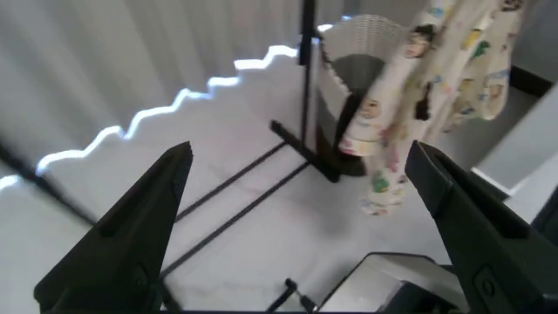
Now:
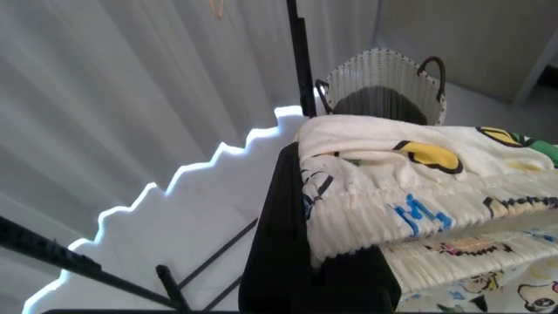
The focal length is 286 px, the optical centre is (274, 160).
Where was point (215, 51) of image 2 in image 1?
out of view
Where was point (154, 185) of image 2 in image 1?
[114, 129]
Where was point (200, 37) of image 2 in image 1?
out of view
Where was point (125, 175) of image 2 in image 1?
[79, 115]
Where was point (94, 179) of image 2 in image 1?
[41, 113]
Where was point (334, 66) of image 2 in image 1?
hidden
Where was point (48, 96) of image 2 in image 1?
out of view
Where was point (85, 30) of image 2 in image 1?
out of view
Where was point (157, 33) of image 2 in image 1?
out of view
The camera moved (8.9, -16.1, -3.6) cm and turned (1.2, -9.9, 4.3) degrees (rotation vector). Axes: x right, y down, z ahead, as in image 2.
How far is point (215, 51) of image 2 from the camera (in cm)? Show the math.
In image 1: out of view, so can't triangulate
Estimated depth ≈ 114.4 cm
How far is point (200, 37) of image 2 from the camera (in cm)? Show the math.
In image 1: out of view, so can't triangulate
Estimated depth ≈ 107.2 cm
